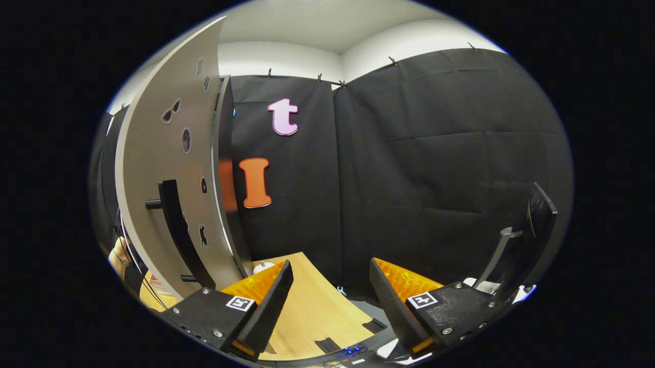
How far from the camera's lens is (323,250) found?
0.965 feet

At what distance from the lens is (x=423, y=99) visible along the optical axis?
0.532ft

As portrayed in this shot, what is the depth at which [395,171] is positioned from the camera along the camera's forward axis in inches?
8.57

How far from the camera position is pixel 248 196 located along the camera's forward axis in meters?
0.224

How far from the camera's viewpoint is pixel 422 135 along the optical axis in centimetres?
17.7

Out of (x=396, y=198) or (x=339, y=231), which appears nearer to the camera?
(x=396, y=198)

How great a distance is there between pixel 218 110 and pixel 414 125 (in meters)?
0.222

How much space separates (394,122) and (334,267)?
1.084ft

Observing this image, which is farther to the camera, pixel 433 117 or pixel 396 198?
pixel 396 198

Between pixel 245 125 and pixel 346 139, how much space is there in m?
0.171

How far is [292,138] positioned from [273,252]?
0.716 feet

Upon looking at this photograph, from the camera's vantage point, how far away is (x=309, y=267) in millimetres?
210

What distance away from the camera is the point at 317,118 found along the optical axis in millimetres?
264

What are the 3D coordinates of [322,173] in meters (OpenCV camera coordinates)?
(-0.011, -0.028, 0.278)

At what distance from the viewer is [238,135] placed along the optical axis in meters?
0.208

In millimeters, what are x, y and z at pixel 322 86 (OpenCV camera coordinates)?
(-12, -225, 262)

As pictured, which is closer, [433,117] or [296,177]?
[433,117]
